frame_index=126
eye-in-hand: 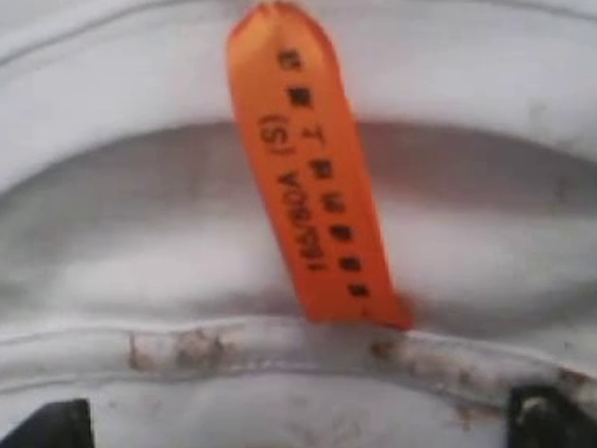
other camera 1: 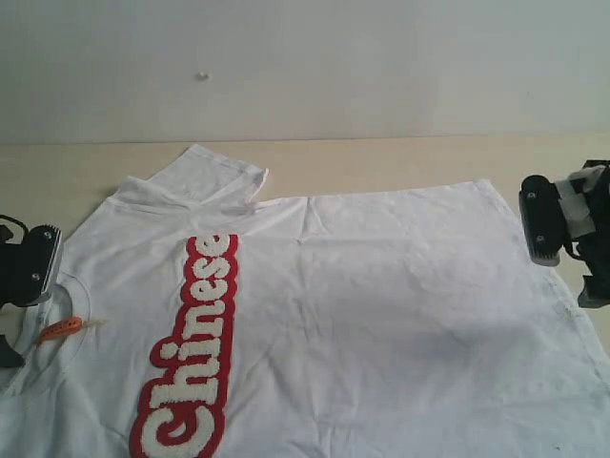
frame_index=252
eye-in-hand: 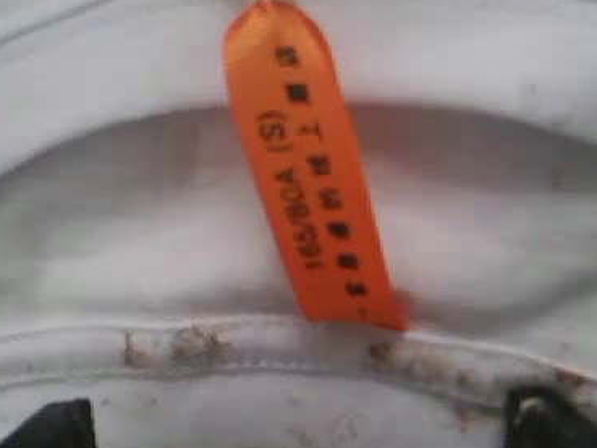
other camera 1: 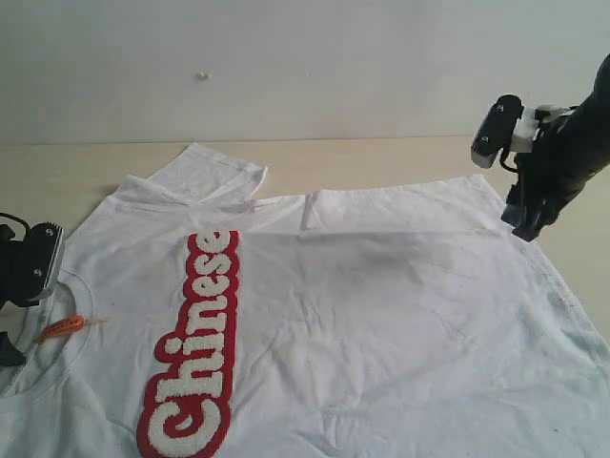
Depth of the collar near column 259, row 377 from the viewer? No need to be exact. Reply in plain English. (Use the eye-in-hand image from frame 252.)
12 cm from the camera.
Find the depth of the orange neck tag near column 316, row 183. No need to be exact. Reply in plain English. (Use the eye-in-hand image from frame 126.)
It's about 11 cm away.
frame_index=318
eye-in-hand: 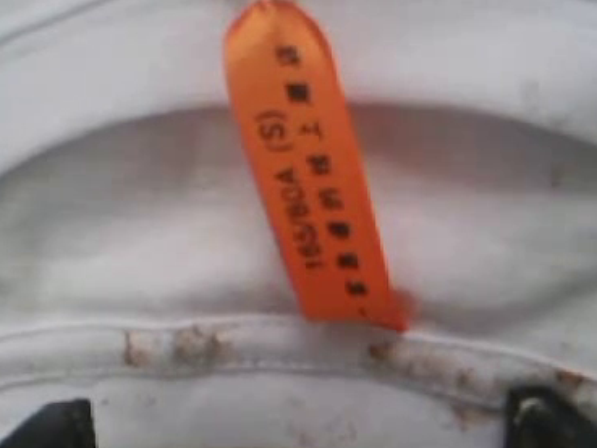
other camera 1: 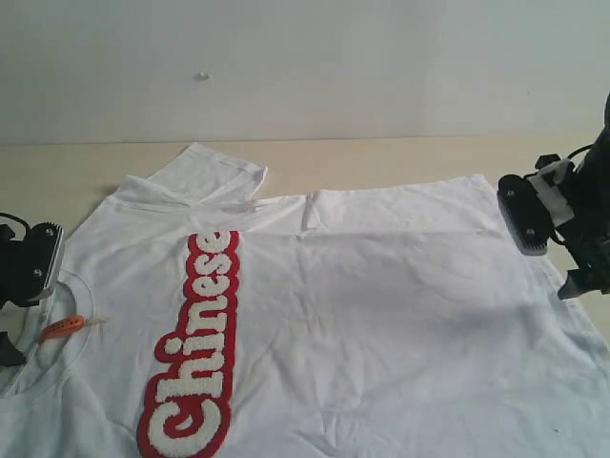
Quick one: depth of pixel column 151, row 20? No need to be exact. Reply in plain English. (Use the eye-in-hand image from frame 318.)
About 11 cm from the camera.
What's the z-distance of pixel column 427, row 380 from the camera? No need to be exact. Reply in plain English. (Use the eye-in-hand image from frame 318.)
I'd estimate 12 cm.
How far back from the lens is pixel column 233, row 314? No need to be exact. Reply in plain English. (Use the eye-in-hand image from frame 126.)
Roughly 12 cm from the viewpoint.
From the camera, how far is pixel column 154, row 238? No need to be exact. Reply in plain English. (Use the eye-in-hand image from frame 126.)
Maybe 12 cm.
